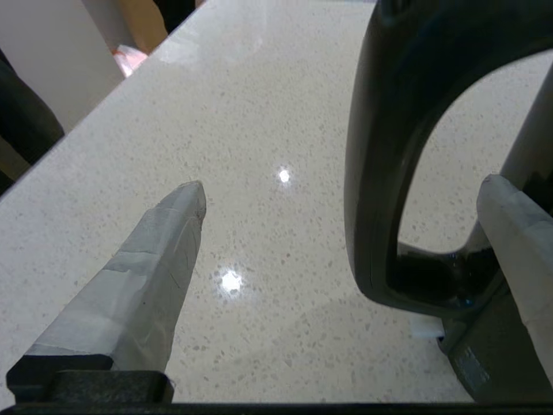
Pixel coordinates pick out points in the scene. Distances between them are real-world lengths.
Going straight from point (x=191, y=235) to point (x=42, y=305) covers 0.236 m.
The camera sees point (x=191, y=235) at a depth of 0.130 m.
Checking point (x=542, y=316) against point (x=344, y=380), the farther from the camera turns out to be point (x=344, y=380).
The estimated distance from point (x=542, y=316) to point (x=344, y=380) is 0.158 m.
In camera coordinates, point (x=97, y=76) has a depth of 1.601 m.
